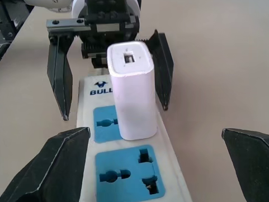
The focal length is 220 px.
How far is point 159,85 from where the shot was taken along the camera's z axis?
0.575 feet

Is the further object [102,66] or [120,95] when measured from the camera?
[102,66]

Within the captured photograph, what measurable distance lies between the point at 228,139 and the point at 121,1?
146 millimetres

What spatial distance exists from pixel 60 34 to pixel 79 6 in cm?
4.4

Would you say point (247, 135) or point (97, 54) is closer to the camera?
point (247, 135)

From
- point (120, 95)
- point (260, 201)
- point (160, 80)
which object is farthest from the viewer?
point (160, 80)

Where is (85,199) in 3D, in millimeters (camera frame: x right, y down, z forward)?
(-24, 49, 107)

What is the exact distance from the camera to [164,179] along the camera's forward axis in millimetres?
114

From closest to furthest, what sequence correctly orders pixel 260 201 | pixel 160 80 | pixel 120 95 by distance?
1. pixel 260 201
2. pixel 120 95
3. pixel 160 80

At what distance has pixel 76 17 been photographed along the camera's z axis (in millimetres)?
213

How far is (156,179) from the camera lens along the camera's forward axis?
0.115m

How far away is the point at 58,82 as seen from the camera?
0.162m

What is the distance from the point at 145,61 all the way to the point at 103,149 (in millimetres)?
56

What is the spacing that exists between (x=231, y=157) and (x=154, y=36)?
0.137 meters

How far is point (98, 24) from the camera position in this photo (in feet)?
0.591

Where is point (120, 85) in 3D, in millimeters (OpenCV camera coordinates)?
(-7, -8, 117)

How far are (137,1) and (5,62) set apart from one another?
19.7 cm

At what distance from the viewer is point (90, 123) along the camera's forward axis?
0.148 meters

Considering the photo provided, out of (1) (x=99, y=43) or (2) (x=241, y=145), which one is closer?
(2) (x=241, y=145)

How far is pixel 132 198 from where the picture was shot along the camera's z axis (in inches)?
4.20

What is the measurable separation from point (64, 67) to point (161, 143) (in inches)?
3.83

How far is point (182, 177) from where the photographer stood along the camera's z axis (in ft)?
0.376

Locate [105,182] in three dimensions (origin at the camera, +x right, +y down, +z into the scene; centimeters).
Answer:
(-1.5, 4.2, 11.4)
